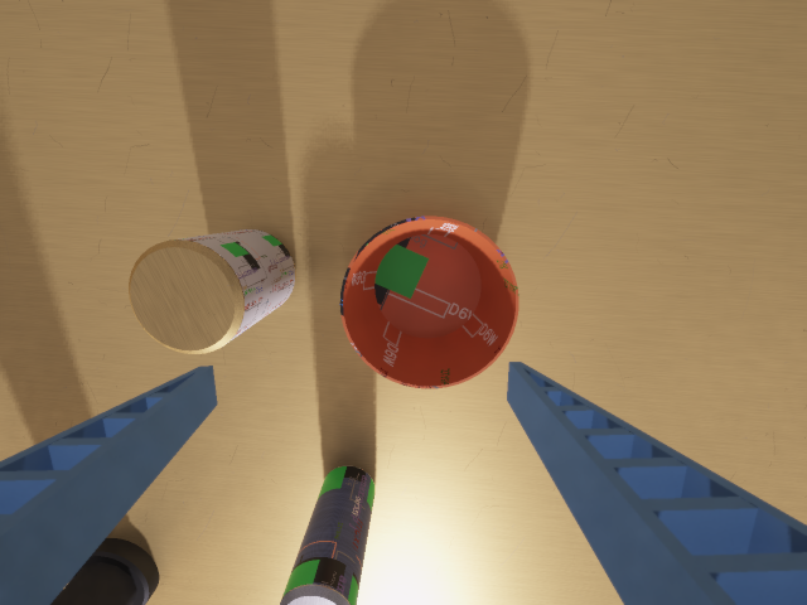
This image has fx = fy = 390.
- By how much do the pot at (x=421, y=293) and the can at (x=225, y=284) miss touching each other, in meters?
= 0.05
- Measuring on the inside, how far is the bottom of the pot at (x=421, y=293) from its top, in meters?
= 0.07
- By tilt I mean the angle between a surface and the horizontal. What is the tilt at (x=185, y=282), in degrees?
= 0
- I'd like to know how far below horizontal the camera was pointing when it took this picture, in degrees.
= 76
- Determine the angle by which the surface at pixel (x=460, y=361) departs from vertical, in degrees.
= 12
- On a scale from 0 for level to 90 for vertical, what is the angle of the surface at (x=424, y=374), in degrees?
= 81
